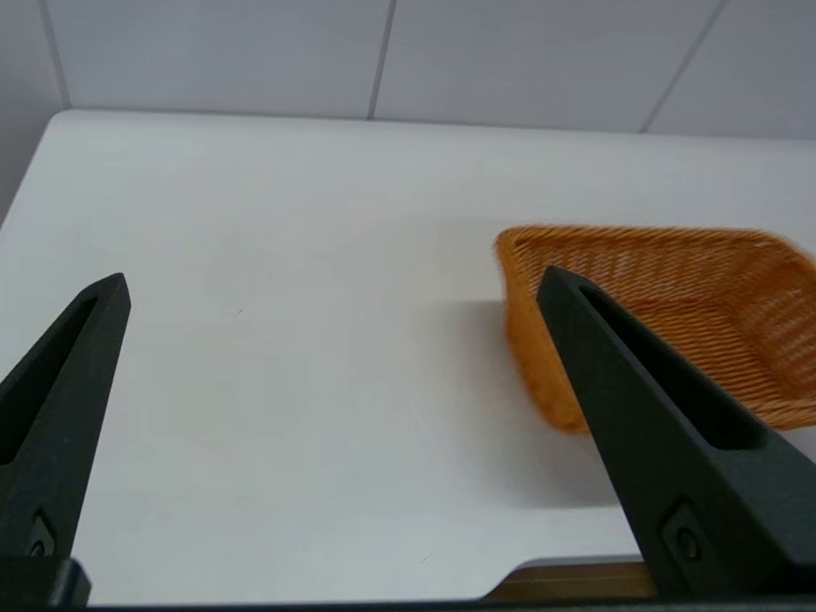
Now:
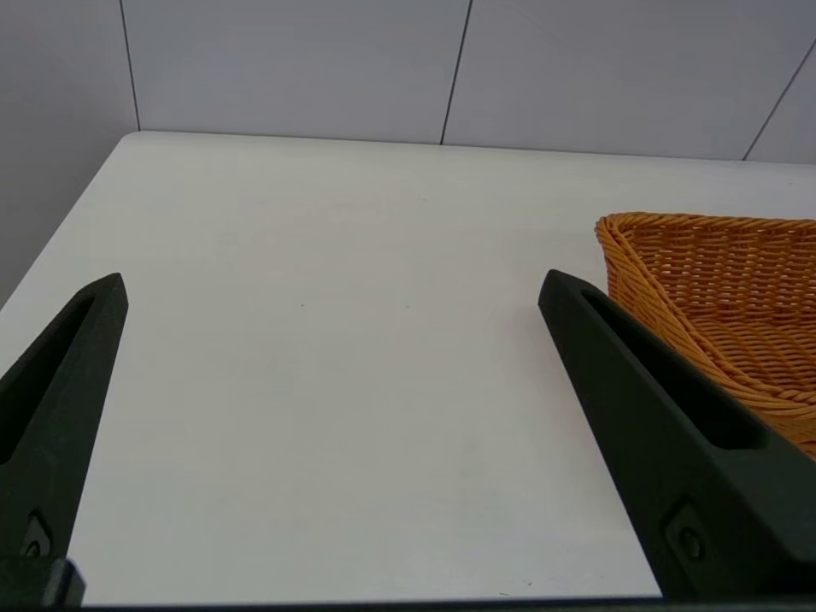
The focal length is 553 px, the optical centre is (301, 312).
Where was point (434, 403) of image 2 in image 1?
[351, 406]
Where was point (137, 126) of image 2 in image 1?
[65, 101]
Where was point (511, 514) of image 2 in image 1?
[409, 504]
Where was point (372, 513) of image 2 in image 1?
[298, 512]
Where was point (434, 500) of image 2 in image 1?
[348, 497]
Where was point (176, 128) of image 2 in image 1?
[104, 105]
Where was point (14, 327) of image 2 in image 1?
out of view
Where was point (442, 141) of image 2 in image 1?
[370, 116]
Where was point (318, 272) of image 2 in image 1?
[250, 275]
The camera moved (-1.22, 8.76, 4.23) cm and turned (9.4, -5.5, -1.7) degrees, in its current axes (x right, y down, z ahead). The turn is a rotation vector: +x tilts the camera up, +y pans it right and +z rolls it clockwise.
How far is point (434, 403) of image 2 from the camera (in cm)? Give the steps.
In image 1: (351, 406)
Lens distortion: small
Without the rotation = (351, 406) rotated by (-9.4, 5.5, 1.7) degrees = (404, 507)
Parallax in y = 507 - 403 = 104 px
Pixels from centre = 507 - 312 = 195 px
Depth = (focal length * move down - pixels from centre * move ahead) / parallax = (553 * 8.76 - 195 * 4.23) / 104 = (4844.28 - 824.85) / 104 = 4019.43 / 104 = 38.6 cm
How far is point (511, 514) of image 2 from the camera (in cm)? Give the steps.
In image 1: (409, 504)
Lens distortion: small
Without the rotation = (409, 504) rotated by (-9.4, 5.5, 1.7) degrees = (468, 624)
Parallax in y = 624 - 514 = 110 px
Pixels from centre = 624 - 312 = 312 px
Depth = (focal length * move down - pixels from centre * move ahead) / parallax = (553 * 8.76 - 312 * 4.23) / 110 = (4844.28 - 1319.76) / 110 = 3524.52 / 110 = 32.0 cm
